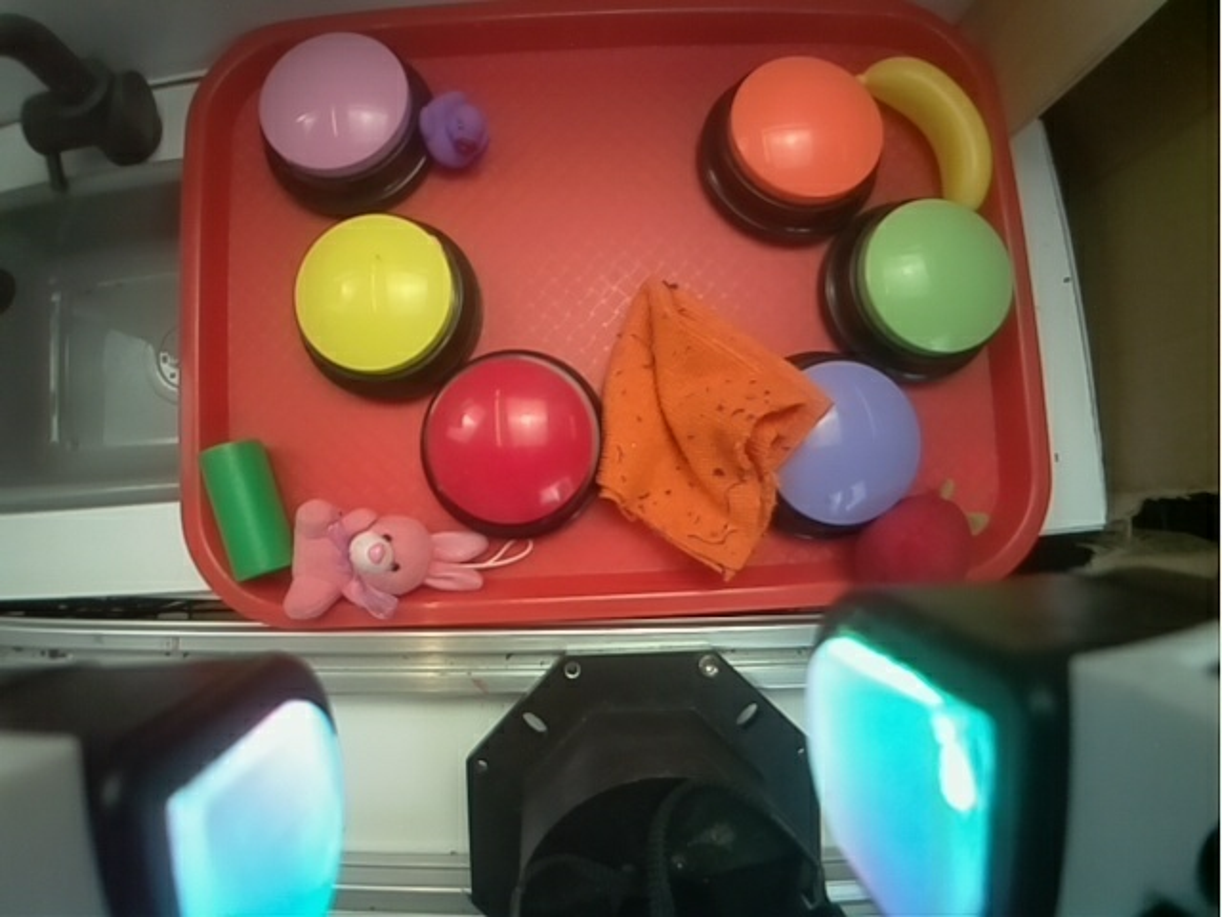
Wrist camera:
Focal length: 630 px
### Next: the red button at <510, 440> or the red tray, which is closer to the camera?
The red button, by the look of it.

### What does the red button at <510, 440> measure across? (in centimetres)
Somewhere near 7.7 cm.

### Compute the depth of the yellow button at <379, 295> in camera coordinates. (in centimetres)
27.0 cm, roughly.

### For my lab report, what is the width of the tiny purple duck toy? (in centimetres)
2.9 cm, roughly.

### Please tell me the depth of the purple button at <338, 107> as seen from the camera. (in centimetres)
It's roughly 27.5 cm from the lens.

